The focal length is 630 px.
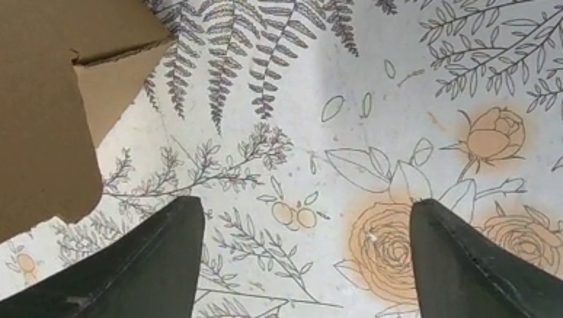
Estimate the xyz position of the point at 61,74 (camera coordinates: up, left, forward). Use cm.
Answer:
(2.5, 6.5, 18.9)

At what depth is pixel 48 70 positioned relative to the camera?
0.19m

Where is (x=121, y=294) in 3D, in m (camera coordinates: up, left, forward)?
(-0.019, 0.023, 0.091)

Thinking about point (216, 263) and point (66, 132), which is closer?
point (66, 132)

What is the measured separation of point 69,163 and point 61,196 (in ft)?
0.03

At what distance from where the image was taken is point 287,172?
238 mm

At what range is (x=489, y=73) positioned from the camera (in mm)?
189

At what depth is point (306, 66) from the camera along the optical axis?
8.63 inches

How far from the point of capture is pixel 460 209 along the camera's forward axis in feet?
0.69

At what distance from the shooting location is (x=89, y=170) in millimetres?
188

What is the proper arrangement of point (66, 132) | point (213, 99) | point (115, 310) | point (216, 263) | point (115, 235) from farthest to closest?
point (115, 235) > point (216, 263) > point (213, 99) > point (66, 132) > point (115, 310)

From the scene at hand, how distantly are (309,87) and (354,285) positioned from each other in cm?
7.8

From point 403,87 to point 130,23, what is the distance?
101mm

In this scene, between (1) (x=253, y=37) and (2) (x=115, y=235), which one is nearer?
(1) (x=253, y=37)

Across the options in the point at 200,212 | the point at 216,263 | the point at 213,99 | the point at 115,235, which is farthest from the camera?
the point at 115,235

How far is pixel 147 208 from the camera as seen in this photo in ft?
0.92

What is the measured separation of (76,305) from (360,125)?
146mm

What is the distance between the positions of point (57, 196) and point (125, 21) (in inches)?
3.05

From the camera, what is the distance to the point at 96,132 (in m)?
0.26

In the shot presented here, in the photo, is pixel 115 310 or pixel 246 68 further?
pixel 246 68

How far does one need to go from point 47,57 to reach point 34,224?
51mm

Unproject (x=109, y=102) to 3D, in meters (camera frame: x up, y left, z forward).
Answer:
(0.022, 0.065, 0.240)

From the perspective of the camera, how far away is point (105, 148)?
0.28 metres
